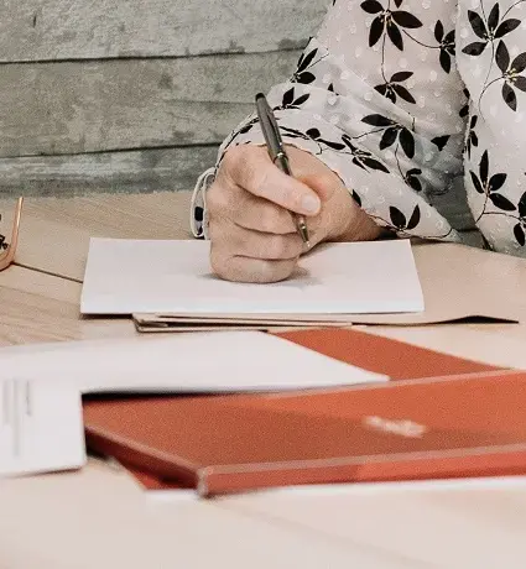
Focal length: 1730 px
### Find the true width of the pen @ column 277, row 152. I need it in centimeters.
Roughly 1.0 centimeters.

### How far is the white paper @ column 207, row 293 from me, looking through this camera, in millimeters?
1170 millimeters or so.

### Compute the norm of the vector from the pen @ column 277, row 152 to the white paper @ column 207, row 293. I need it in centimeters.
That's roughly 13.1 centimeters.

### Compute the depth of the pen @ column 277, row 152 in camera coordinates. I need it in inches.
I'd say 48.7 inches.

